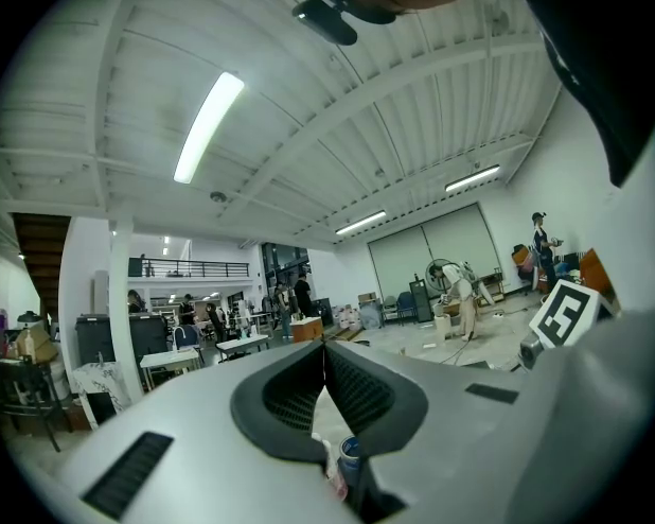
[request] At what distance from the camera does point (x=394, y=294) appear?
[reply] 434.6 cm.
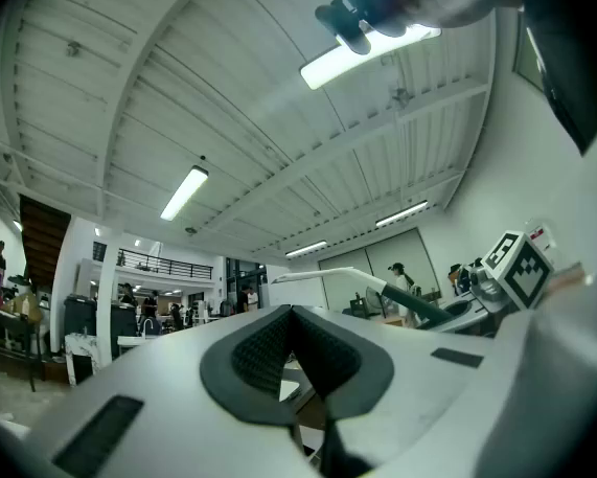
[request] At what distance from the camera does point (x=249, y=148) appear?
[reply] 154.9 cm.
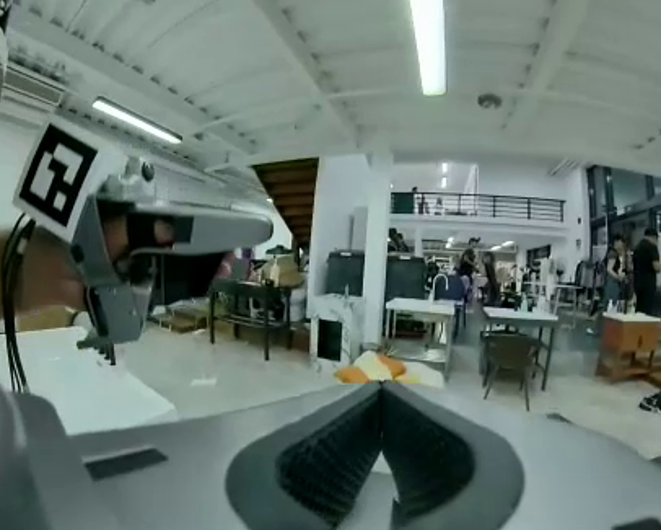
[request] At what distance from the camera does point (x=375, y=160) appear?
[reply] 282.8 cm.
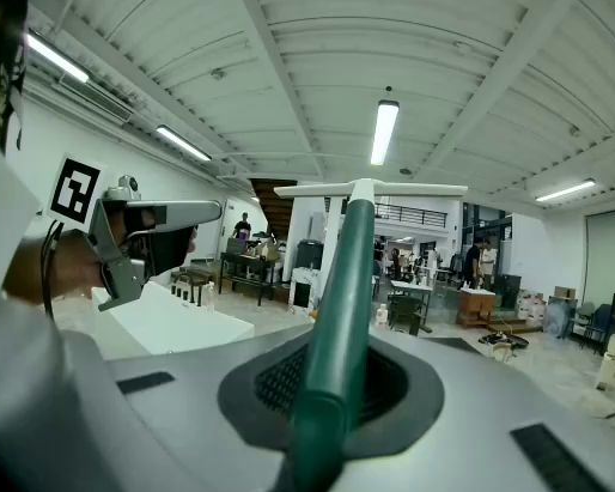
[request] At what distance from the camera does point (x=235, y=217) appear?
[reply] 530.7 cm.
